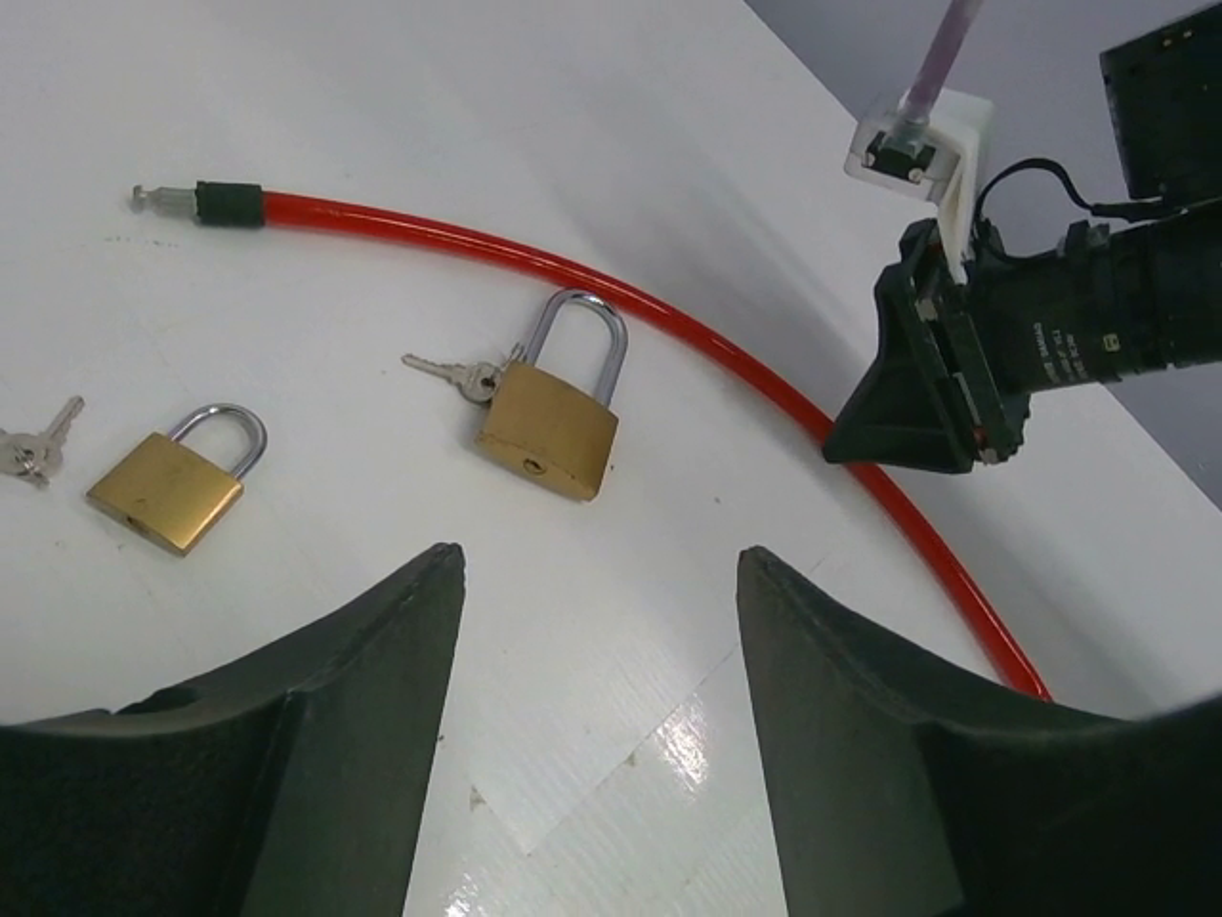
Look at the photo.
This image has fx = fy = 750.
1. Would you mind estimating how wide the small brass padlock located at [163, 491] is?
3.7 cm
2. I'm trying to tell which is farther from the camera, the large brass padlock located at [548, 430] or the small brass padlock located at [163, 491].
The large brass padlock
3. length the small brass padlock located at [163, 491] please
5.9 cm
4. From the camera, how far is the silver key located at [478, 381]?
33.0 cm
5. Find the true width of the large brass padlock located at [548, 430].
4.9 cm
